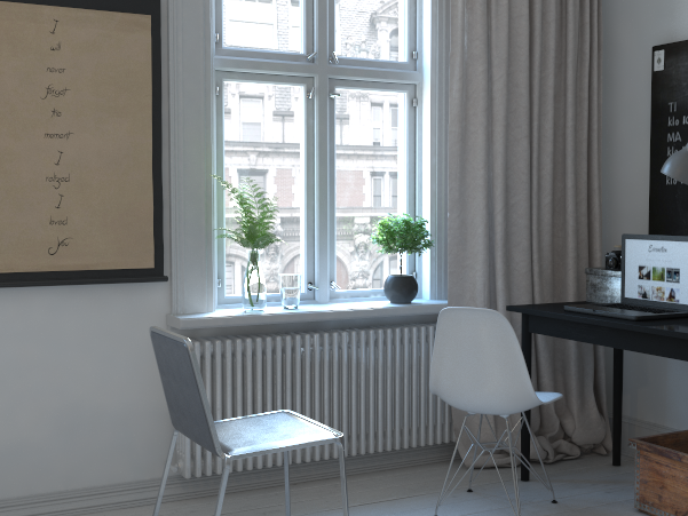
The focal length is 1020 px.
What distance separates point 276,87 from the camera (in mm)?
4429

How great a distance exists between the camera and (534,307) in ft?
14.0

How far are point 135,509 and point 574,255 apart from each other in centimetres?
222

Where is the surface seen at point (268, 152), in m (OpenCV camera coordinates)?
(-0.33, -0.46, 4.43)

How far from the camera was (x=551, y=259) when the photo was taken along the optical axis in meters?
4.66

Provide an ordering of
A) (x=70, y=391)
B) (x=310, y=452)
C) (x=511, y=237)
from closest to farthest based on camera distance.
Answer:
1. (x=70, y=391)
2. (x=310, y=452)
3. (x=511, y=237)

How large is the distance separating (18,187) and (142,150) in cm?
48

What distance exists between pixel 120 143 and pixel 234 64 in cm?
63

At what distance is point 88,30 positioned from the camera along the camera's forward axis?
390cm

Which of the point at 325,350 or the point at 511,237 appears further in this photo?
the point at 511,237

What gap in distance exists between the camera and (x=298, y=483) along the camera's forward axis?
172 inches

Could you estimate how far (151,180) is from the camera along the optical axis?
4044 mm

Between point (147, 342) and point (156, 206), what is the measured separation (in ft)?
1.79

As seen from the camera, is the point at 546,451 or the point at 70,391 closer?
the point at 70,391

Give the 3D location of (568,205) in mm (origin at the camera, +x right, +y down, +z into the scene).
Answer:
(1040, -244, 4652)

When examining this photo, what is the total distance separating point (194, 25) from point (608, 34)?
2.02m

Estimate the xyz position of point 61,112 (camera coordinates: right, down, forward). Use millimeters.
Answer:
(-1055, -544, 3877)

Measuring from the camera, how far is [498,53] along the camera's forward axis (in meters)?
4.47

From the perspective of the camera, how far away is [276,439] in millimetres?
3215

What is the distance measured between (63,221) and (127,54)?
2.26 ft

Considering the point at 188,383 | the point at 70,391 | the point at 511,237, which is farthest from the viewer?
the point at 511,237

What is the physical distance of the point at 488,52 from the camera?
4.53 meters

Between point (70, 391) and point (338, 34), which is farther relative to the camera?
point (338, 34)
